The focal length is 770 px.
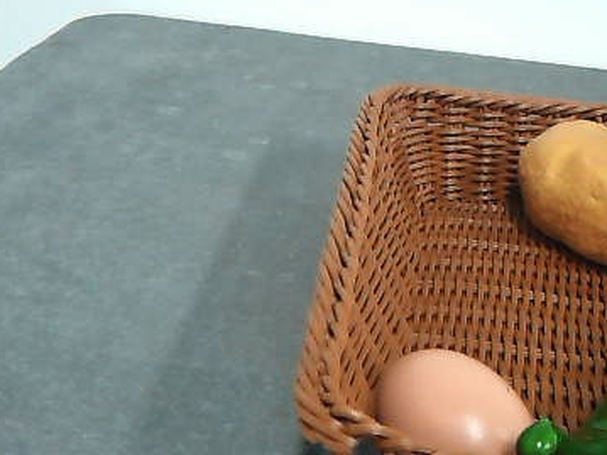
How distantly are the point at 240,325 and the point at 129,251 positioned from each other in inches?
3.20

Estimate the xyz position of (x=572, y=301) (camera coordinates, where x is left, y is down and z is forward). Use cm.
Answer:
(-12.5, 3.5, 35.0)

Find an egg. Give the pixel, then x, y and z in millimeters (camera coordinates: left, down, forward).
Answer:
(452, 401), at (-47, 55, 236)

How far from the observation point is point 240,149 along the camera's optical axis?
19.62 inches

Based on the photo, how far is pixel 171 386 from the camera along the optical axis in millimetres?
302

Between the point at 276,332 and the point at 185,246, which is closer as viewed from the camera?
the point at 276,332

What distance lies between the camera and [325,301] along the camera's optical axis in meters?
0.250

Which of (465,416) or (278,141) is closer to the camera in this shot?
(465,416)

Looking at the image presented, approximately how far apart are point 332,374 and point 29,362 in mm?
150

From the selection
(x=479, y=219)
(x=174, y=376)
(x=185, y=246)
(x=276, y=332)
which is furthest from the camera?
(x=479, y=219)

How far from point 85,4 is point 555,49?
0.427 m

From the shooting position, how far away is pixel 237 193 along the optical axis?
44.7 cm

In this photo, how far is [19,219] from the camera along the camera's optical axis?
40.5cm

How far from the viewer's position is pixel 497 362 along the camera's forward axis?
311 mm

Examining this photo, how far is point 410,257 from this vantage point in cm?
36.6

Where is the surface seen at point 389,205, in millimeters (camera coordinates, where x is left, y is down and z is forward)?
(-40, -10, 355)

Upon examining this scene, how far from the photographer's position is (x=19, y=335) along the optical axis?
0.324m

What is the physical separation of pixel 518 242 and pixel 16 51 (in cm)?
53.9
